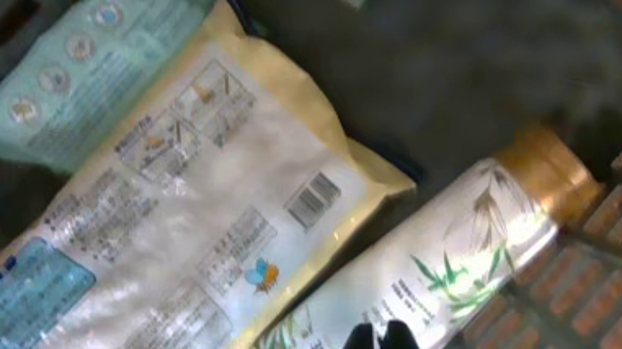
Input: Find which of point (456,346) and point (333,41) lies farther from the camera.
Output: point (333,41)
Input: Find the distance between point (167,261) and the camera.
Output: 256 millimetres
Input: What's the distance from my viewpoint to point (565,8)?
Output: 257 millimetres
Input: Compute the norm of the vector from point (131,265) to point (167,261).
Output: 16 millimetres
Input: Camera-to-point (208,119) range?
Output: 256 millimetres
